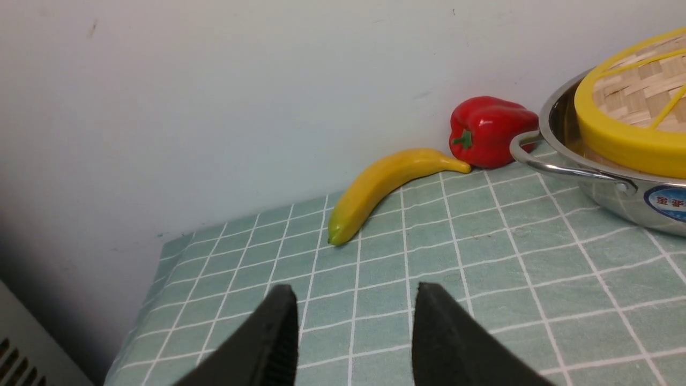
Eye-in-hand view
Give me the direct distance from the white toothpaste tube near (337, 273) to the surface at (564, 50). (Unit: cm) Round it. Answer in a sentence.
This photo doesn't show any white toothpaste tube.

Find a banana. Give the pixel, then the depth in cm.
(387, 187), 54 cm

